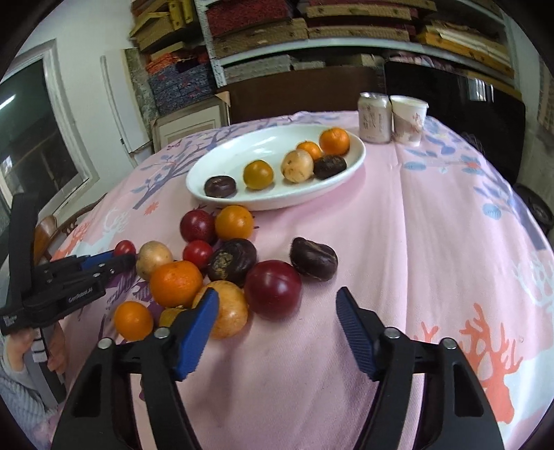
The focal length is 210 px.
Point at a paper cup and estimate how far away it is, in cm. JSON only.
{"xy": [408, 110], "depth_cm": 26.1}
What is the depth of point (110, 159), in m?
1.002
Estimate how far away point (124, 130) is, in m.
1.039
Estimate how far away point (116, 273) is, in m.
0.169
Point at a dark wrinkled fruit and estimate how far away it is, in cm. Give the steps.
Location: (314, 260)
Edges: (290, 252), (337, 267)
Span in pixels = sqrt((337 - 290)^2 + (267 - 252)^2) = 49 px
Physical span: about 3.7 cm
Distance from the camera = focal length * physical span / span in pixels = 210 * 3.7 / 49 = 15.9 cm
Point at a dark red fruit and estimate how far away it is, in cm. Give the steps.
Location: (274, 285)
Edges: (244, 290), (301, 290)
Span in pixels = 301 - 244 = 57 px
Physical span: about 3.9 cm
Distance from the camera = focal length * physical span / span in pixels = 210 * 3.9 / 57 = 14.4 cm
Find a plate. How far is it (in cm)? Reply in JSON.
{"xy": [268, 144], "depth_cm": 36.8}
